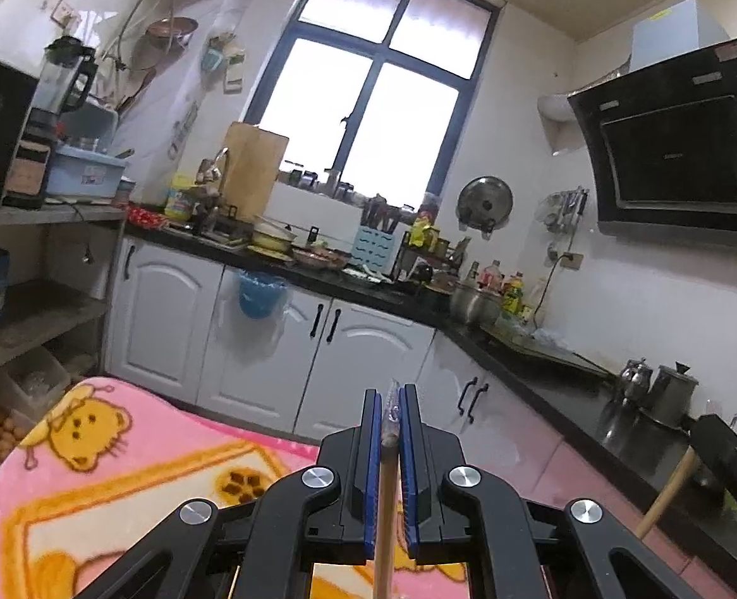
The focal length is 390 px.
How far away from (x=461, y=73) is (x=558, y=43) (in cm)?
75.4

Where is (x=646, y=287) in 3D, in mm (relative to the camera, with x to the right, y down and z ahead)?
(989, -52, 1136)

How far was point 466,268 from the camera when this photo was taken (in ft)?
6.448

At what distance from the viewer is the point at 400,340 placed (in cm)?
145.6

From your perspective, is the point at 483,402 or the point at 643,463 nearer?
the point at 643,463

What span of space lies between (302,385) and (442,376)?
0.528 meters

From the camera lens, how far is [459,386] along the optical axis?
117.3cm

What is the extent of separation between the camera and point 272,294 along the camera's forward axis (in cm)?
128.2

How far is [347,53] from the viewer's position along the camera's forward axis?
1.868 meters

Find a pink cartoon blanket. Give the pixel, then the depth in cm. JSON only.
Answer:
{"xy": [87, 508], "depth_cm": 30.2}

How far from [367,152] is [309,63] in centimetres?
62.7

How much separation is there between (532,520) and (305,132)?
2090 millimetres

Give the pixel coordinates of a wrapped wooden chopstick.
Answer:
(382, 572)

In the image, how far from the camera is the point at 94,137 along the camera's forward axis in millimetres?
1020

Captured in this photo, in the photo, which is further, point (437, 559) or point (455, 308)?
point (455, 308)

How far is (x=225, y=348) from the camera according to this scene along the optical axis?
4.526 ft

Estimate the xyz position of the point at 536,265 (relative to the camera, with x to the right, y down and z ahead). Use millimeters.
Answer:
(848, -176, 1846)

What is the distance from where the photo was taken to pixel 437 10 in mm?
1892

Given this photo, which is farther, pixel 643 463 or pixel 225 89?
pixel 225 89
